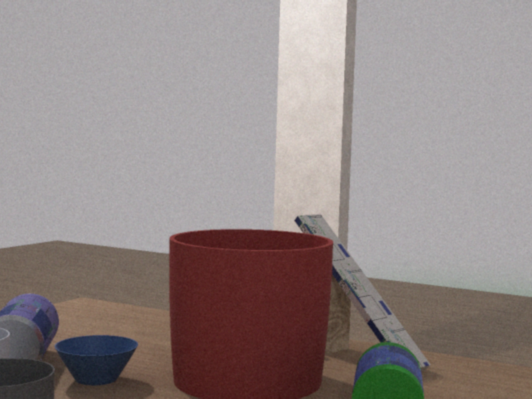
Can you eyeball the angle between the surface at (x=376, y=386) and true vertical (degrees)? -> 0
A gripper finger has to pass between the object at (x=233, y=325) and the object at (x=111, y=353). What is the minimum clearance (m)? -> 0.034
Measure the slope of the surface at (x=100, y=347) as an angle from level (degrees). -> 60
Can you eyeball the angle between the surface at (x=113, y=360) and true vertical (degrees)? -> 29
